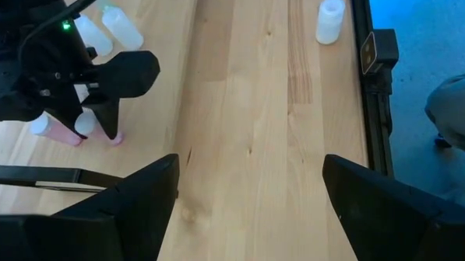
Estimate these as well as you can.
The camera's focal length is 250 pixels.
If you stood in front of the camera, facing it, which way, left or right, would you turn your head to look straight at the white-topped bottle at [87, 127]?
right
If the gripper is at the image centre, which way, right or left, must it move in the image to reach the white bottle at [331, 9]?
right
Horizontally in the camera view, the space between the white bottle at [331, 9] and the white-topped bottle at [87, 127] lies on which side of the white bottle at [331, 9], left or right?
left
